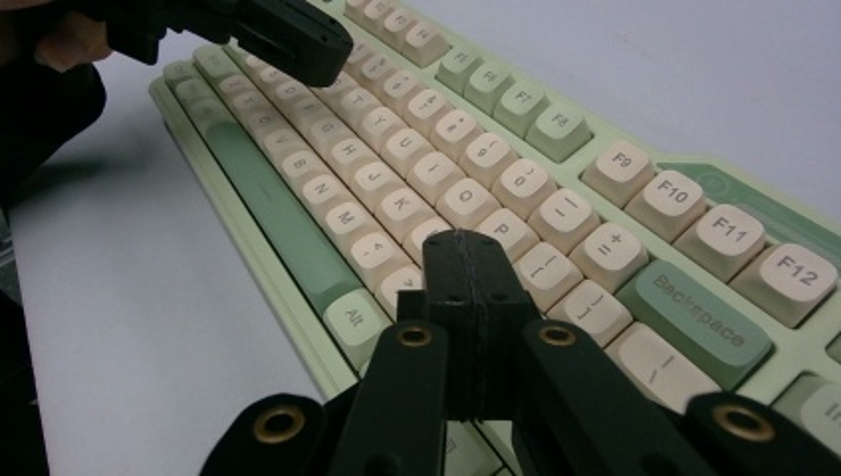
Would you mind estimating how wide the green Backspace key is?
1.7 centimetres
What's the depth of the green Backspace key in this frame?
11.5 centimetres
